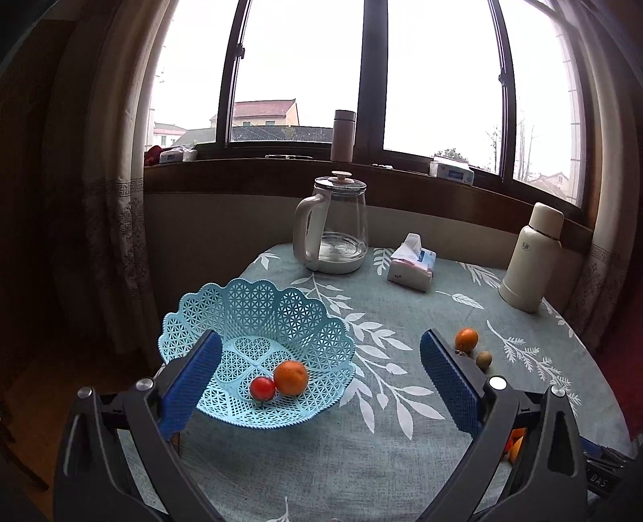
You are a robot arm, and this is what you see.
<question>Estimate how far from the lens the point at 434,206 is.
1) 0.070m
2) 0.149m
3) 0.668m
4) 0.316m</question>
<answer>3</answer>
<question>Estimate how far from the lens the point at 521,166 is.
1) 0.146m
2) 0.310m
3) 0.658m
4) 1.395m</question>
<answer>3</answer>
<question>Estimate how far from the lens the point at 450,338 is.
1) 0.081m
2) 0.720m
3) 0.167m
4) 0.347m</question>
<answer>4</answer>
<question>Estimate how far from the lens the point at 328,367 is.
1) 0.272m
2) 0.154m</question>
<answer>1</answer>
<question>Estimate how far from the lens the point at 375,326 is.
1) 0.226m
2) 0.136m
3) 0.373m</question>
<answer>3</answer>
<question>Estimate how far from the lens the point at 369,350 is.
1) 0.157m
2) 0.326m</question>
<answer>2</answer>
